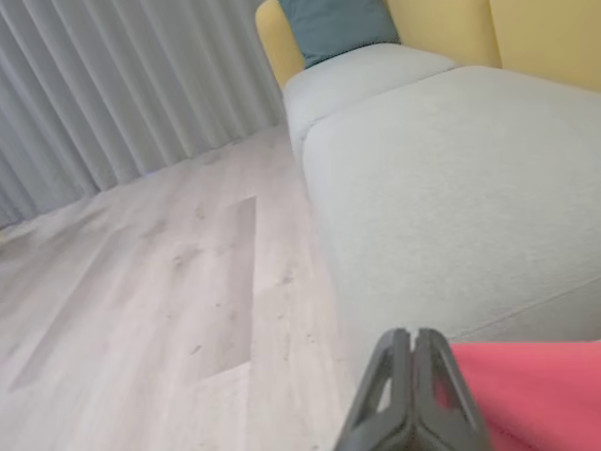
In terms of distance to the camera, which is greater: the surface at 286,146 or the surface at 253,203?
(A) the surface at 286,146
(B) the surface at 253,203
A
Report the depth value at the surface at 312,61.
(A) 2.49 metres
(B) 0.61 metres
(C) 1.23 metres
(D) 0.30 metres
A
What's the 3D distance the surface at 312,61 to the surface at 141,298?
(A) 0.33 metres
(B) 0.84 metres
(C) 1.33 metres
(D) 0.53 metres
C
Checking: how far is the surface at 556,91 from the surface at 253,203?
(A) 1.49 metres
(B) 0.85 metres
A
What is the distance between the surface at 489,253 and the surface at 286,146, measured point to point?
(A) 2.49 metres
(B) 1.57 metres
A
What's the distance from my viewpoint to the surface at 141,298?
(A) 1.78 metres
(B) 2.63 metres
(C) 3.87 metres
A
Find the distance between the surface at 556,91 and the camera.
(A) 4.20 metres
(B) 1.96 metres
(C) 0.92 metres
C
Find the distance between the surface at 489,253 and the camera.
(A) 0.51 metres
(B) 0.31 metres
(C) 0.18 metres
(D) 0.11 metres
A
